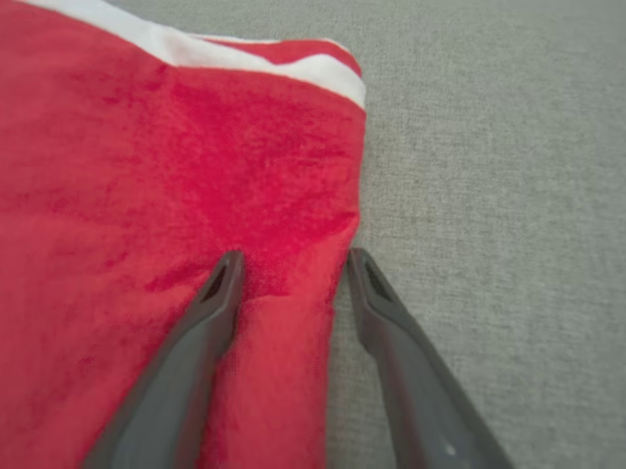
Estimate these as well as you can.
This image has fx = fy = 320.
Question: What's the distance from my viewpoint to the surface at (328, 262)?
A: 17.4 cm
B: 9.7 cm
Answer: B: 9.7 cm

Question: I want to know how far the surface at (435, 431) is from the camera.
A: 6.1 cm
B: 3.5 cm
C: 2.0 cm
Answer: A: 6.1 cm

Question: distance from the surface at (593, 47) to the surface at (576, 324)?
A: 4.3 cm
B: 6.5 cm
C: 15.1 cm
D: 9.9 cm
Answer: C: 15.1 cm

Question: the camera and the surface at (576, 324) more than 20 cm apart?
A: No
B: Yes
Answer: A: No

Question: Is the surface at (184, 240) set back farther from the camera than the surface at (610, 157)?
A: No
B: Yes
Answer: A: No

